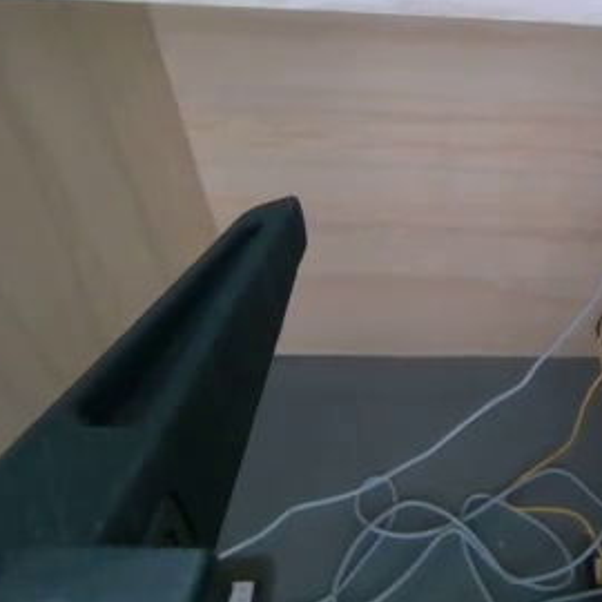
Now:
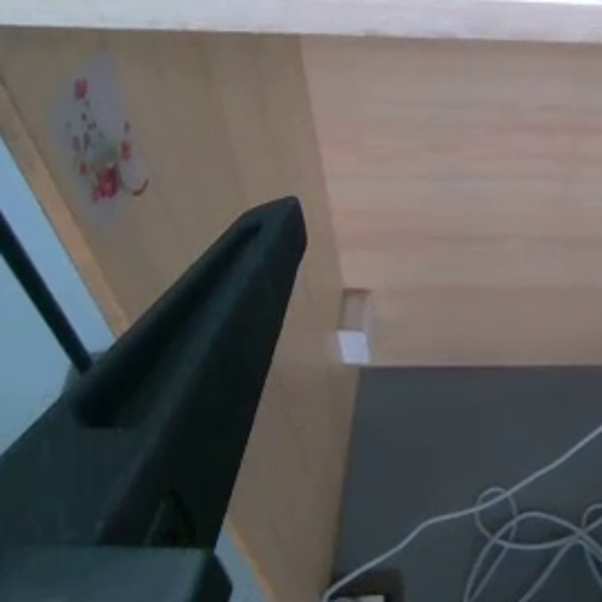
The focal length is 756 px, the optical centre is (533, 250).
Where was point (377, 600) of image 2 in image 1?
[247, 586]
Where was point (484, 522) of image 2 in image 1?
[363, 510]
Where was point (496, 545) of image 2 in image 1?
[371, 533]
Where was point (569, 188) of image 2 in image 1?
[441, 175]
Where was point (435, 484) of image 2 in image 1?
[317, 471]
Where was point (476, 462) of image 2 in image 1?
[360, 450]
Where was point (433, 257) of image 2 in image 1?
[313, 243]
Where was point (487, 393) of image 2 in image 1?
[379, 382]
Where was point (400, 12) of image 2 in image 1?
out of view
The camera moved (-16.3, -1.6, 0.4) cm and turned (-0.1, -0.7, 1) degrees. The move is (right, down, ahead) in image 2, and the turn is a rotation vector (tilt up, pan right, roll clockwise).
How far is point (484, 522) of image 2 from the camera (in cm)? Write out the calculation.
Match in image 1: (363, 510)
Lens distortion: small
With the camera's turn undone = (363, 510) rotated by (0.1, 0.7, -1) degrees = (377, 511)
Disparity in x = 377 - 484 = -107 px
Pixels from centre = 377 - 533 = -156 px
Depth = (focal length * move right - pixels from centre * move ahead) / disparity = (756 * (-16.3) - (-156) * 0.4) / (-107) = (-12322.8 - (-62.4)) / (-107) = -12260.4 / (-107) = 114.6 cm
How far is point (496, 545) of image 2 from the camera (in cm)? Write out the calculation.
Match in image 1: (371, 533)
Lens distortion: small
With the camera's turn undone = (371, 533) rotated by (0.1, 0.7, -1) degrees = (386, 533)
Disparity in x = 386 - 496 = -110 px
Pixels from centre = 386 - 533 = -147 px
Depth = (focal length * move right - pixels from centre * move ahead) / disparity = (756 * (-16.3) - (-147) * 0.4) / (-110) = (-12322.8 - (-58.8)) / (-110) = -12264 / (-110) = 111.5 cm
